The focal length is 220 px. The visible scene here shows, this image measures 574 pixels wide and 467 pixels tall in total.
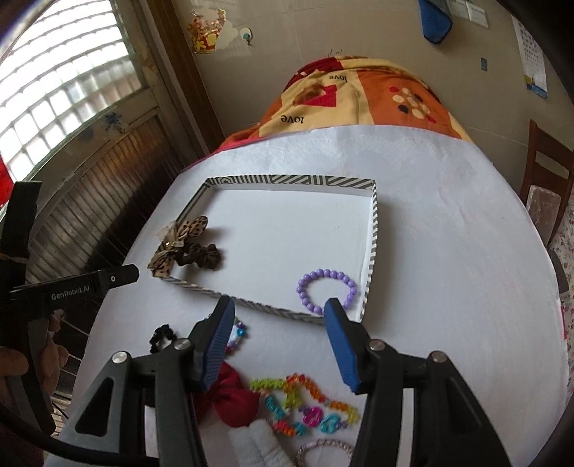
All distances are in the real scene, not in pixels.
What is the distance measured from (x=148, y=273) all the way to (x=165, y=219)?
5.72 inches

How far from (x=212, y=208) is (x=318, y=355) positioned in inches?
13.11

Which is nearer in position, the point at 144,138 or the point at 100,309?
the point at 100,309

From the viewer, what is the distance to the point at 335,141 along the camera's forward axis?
390 mm

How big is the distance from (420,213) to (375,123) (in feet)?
0.720

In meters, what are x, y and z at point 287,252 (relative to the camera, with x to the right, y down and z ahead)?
(0.015, 0.010, 0.314)

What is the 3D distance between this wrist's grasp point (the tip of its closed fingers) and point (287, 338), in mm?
131

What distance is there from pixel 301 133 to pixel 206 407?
1.656ft

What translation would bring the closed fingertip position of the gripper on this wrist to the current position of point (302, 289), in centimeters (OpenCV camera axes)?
(3.1, 1.8, 14.1)

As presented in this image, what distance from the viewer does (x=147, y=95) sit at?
1.545 feet

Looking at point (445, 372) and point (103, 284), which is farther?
point (103, 284)

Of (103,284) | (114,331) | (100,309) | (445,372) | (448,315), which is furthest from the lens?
(100,309)

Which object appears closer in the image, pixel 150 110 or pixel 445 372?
pixel 445 372

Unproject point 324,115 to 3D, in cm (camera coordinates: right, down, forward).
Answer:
(10.8, -29.2, 42.5)

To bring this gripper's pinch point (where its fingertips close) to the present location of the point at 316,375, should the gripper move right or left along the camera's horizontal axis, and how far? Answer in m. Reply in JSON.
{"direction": "right", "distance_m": 0.041}

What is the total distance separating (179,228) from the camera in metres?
0.357

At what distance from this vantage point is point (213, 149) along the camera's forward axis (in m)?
0.793

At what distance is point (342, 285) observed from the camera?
262 millimetres

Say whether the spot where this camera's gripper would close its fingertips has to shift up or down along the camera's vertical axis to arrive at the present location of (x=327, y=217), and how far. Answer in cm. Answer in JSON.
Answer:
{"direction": "up", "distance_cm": 8.1}

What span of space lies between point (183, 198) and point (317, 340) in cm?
42.1

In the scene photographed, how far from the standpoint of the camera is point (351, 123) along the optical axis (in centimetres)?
39.0

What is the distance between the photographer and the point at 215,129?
77.1 centimetres

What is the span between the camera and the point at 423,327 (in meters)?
0.202

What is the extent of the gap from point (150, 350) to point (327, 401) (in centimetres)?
24.3

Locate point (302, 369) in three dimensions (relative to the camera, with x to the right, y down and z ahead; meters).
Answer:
(0.028, 0.135, 0.211)

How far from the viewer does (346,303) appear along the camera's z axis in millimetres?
242

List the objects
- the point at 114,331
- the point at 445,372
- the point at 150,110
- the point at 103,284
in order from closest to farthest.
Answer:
the point at 445,372, the point at 103,284, the point at 114,331, the point at 150,110
